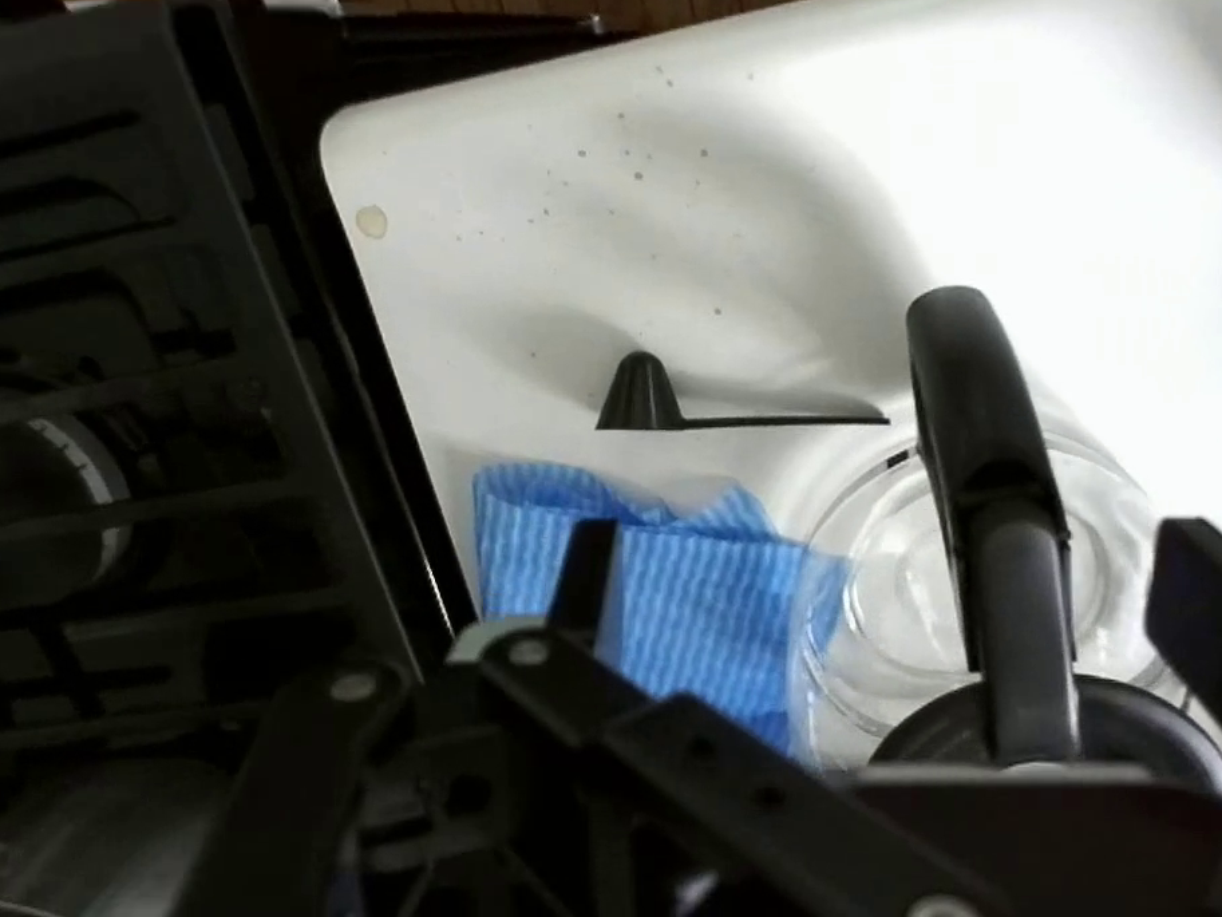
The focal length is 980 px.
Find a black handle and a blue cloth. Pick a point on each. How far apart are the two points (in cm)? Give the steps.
Black handle: pixel (980, 433), depth ≈ 26.1 cm
Blue cloth: pixel (706, 564), depth ≈ 40.8 cm
Offset across the image ≈ 9.0 cm
Depth offset = 40.8 - 26.1 = 14.7 cm
Distance = √(offset across the image² + depth offset²) = √(9.0² + 14.7²) = 17.2 cm
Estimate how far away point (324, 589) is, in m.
0.405
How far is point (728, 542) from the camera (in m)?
0.403
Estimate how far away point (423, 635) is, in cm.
42.8
